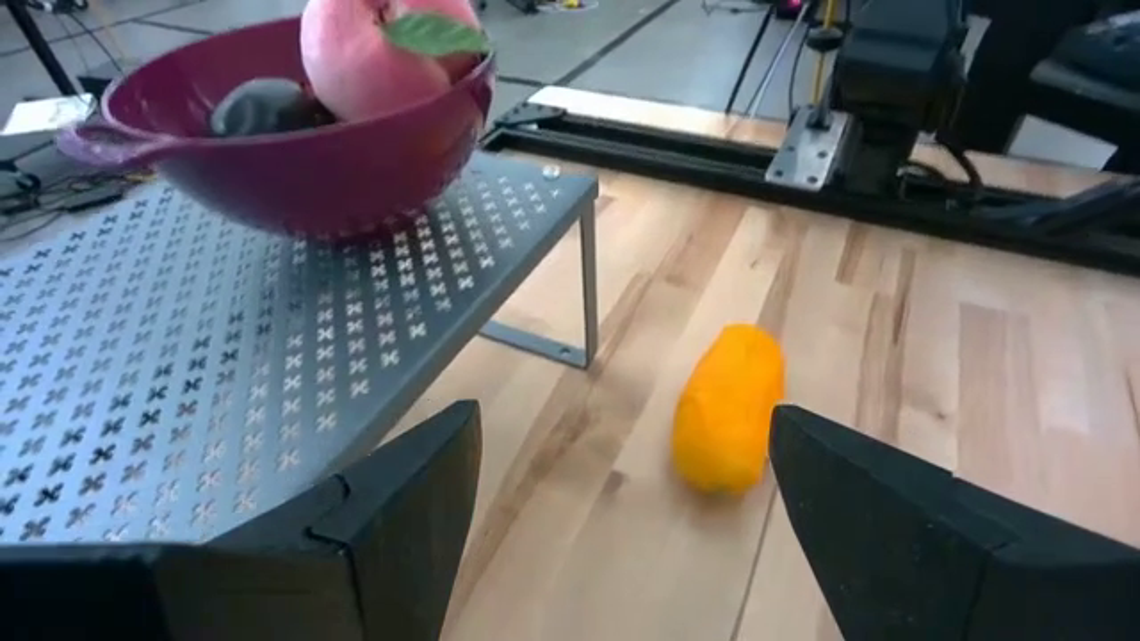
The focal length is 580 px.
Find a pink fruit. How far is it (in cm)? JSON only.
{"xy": [369, 79], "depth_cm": 22.0}
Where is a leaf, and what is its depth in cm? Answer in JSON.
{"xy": [421, 32], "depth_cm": 21.8}
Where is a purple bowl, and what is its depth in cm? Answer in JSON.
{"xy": [317, 184], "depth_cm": 20.0}
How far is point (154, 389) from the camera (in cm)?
20.0
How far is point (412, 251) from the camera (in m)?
0.256
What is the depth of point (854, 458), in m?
0.081
